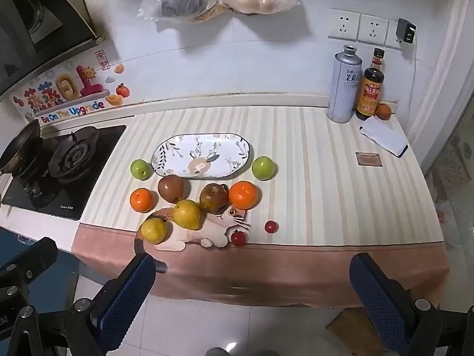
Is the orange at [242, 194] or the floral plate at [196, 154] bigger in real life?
the floral plate
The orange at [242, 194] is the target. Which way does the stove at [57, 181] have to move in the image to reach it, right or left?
right
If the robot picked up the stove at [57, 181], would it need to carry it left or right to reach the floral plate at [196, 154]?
right
